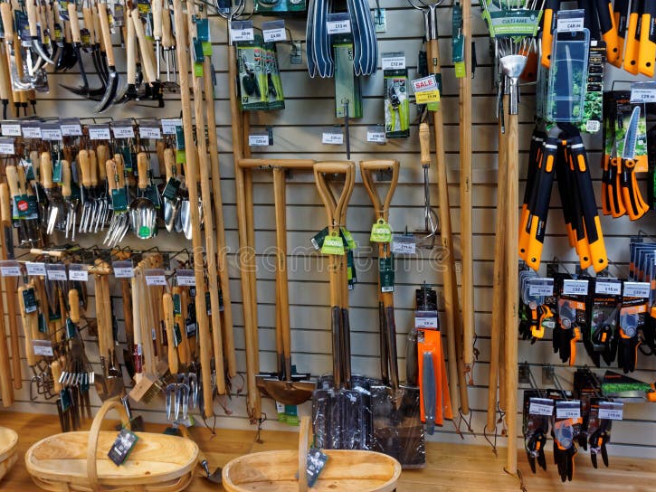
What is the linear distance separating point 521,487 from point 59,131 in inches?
101

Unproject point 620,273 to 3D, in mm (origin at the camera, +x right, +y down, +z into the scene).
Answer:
(1309, 124, 2494)

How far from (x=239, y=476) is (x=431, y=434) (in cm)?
99

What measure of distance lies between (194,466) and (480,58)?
2145 millimetres

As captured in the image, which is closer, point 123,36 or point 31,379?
point 123,36

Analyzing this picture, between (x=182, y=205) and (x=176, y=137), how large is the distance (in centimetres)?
32

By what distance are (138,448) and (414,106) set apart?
1.96 m

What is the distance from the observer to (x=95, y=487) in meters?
2.10

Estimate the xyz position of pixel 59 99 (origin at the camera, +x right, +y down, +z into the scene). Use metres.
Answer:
(-1.33, -0.72, 2.73)

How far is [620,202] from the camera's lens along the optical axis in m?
2.26

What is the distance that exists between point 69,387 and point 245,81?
1.76 metres

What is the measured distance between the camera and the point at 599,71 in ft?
7.11

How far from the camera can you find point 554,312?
2.37 meters

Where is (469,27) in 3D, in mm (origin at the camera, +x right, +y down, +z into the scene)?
(548, -849, 2160)

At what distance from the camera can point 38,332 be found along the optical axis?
108 inches

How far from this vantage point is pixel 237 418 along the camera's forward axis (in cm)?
296

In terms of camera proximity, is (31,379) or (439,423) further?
(31,379)

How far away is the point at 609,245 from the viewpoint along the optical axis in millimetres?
2466

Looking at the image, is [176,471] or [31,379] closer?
[176,471]

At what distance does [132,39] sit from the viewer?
2319 millimetres

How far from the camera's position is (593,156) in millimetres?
2401
